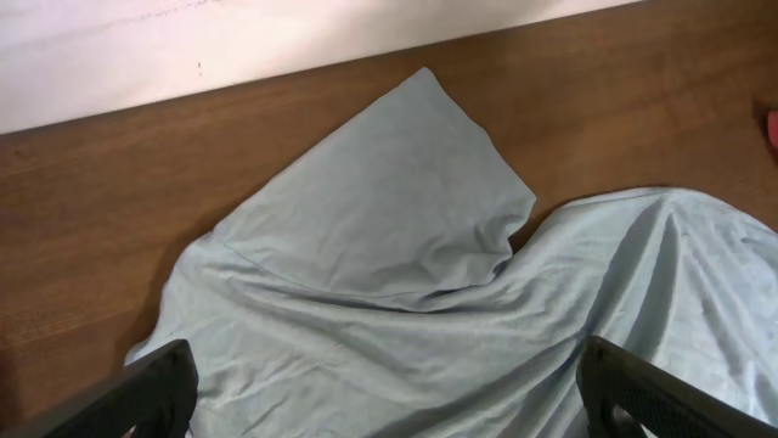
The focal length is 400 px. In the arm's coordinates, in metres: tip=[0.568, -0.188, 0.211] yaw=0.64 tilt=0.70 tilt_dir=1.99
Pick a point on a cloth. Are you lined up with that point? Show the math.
Cloth: pixel (368, 320)
Going straight down, the gripper lands at: (335, 325)
Error right in the image ≈ 0.026 m
Error up in the image ≈ 0.004 m
Image right, in the arm's axes = (cos(yaw), sin(yaw)) = (cos(0.64), sin(0.64)) = (0.802, 0.597)
Image up, in the arm's axes = (-sin(yaw), cos(yaw)) = (-0.597, 0.802)
Move = error right · image right + error up · image up = 0.026 · (0.802, 0.597) + 0.004 · (-0.597, 0.802) = (0.018, 0.019) m
Target = tip + move = (0.568, -0.188) + (0.018, 0.019) = (0.586, -0.169) m
Length of the move = √(0.018² + 0.019²) = 0.026 m
Lined up (within 0.02 m)? 0.026 ≥ 0.02, so no
